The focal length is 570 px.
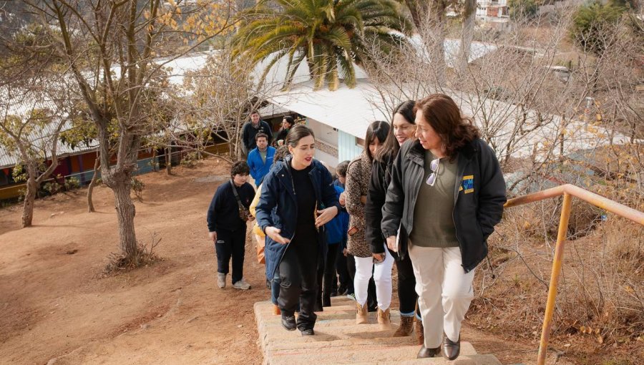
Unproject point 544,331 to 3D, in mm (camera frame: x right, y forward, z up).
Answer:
(1312, 3355, -878)

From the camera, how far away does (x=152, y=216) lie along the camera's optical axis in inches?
647

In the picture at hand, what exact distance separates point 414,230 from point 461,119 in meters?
0.73

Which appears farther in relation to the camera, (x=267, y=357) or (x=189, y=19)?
(x=189, y=19)

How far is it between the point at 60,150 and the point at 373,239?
765 inches

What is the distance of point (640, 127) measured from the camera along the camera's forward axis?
336 inches

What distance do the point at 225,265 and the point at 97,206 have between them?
13724mm

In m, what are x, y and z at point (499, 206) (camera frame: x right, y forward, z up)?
(1.03, 3.32, -0.14)

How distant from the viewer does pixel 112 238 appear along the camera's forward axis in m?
13.5

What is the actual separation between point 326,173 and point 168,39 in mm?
8233

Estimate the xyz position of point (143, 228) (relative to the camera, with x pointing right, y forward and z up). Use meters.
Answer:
(-4.47, 14.29, -1.16)

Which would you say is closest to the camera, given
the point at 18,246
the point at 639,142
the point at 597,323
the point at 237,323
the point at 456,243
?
the point at 456,243

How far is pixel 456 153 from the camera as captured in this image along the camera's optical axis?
3.32m

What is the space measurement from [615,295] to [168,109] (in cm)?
1178

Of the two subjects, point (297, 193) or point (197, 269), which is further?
point (197, 269)

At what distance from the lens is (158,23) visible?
11.9m

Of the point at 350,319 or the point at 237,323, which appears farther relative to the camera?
the point at 237,323

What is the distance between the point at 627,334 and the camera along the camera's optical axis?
16.0 ft

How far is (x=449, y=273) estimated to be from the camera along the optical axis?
11.3 ft

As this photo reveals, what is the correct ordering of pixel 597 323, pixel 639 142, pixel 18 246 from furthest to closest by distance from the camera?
pixel 18 246, pixel 639 142, pixel 597 323

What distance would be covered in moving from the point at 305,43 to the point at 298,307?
45.6 feet

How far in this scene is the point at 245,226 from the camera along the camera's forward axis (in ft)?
24.2

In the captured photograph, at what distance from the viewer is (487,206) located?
332cm
